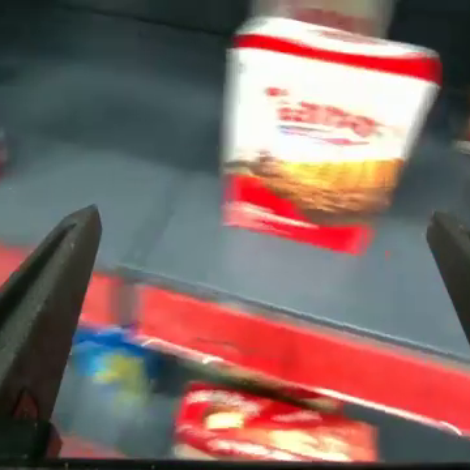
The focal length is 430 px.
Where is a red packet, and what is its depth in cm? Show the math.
Location: (265, 424)
Edges: (178, 416), (374, 445)
Size in pixels = √((374 − 178)² + (445 − 416)²) = 198 px
Actual size ≈ 24.0 cm
Distance from the camera = focal length × actual size / size in pixels = 430 × 24.0 / 198 = 52.1 cm
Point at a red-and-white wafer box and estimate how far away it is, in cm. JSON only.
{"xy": [324, 124], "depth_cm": 24.7}
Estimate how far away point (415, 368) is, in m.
0.25
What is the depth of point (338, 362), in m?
0.27
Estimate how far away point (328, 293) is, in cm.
28.5
